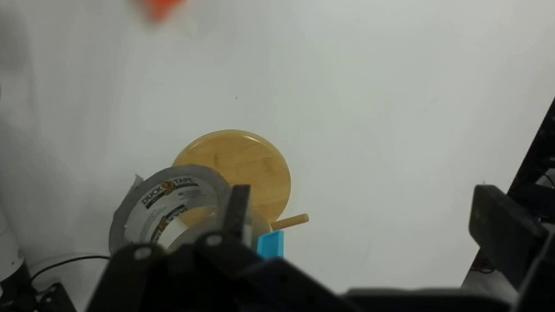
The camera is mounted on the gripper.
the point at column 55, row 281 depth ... 58.5 cm
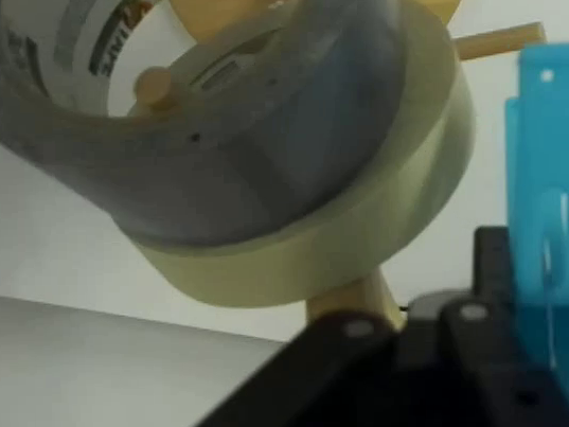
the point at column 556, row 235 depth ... 14.0 cm
